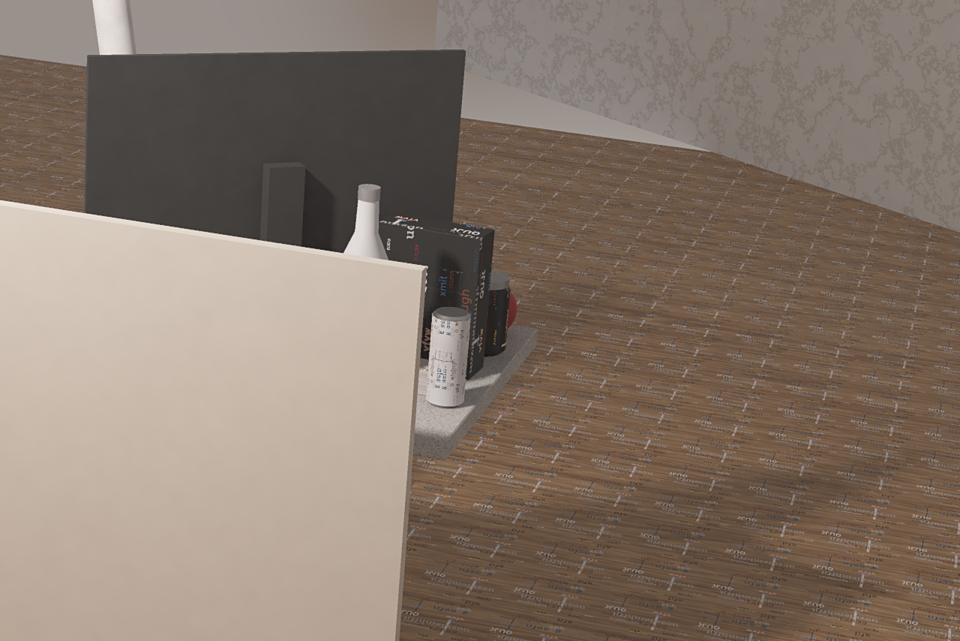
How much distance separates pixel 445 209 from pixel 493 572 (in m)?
0.991

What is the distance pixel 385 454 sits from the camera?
7.853ft

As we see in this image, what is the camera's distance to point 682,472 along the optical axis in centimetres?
428.5

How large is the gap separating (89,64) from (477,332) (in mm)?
665

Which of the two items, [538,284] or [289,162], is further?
[538,284]

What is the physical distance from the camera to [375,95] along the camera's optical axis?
286.9 centimetres

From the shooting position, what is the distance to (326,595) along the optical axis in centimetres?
247.1

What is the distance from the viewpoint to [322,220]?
289.3 cm

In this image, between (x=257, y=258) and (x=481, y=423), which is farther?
(x=481, y=423)

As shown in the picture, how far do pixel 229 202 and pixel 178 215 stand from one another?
78 millimetres

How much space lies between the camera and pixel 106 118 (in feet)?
8.827

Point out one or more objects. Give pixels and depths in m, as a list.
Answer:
- monitor (272, 139): 2.815 m

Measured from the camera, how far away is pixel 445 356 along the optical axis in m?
2.699

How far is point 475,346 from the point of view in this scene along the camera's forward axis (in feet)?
9.326

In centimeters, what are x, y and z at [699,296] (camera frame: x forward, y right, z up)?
(555.2, 62.1, 6.9)

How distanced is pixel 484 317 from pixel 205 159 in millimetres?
462

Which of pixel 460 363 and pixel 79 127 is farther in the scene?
pixel 79 127

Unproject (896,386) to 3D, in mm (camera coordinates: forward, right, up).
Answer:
(4942, 1050, -167)
